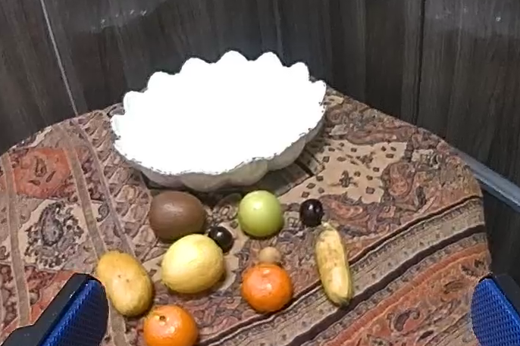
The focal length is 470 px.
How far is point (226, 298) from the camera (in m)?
0.431
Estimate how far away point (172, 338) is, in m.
0.366
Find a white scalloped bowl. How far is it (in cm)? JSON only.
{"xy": [208, 125], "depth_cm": 67.3}
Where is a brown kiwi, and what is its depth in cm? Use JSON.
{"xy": [174, 214], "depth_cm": 48.3}
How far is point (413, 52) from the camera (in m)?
0.660
